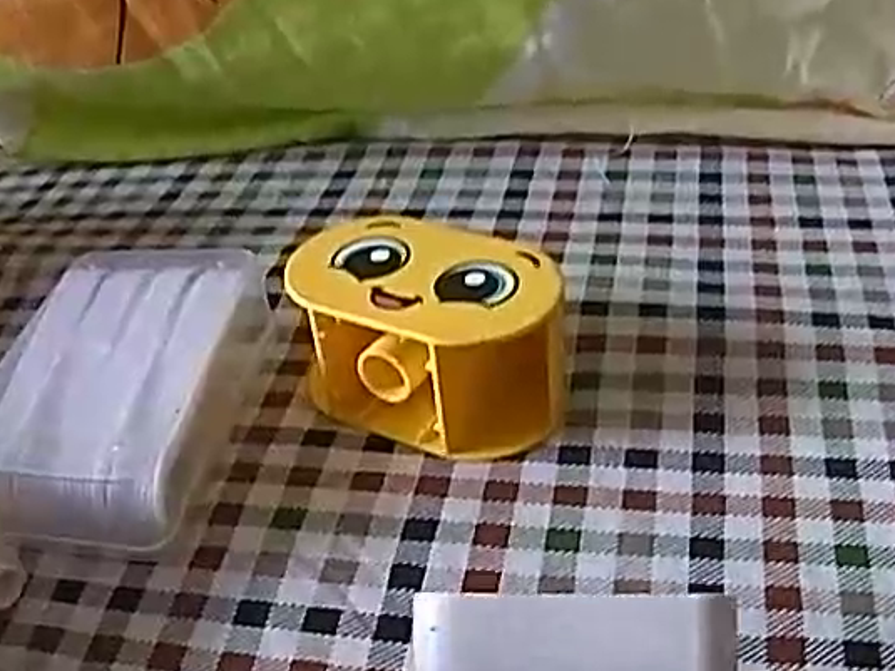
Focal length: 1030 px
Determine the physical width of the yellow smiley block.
The real width of the yellow smiley block is roughly 5.2 centimeters.
